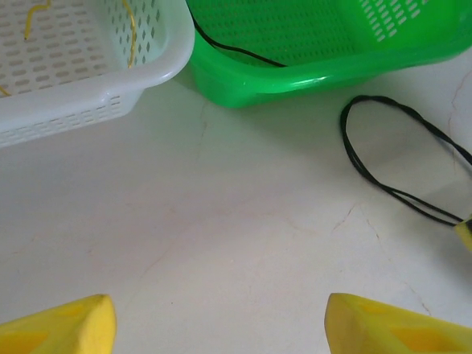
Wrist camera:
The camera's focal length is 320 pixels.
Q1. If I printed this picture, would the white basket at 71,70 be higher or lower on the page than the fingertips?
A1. higher

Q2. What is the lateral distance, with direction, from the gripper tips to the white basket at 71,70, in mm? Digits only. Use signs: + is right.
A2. -125

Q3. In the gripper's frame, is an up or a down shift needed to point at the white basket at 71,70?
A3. up

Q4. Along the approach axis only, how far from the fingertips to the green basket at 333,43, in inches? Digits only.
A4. 11.9

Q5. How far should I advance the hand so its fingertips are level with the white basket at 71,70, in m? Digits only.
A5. 0.215

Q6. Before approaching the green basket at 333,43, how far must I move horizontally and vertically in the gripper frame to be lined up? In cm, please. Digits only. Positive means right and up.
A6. [12.2, 7.0]

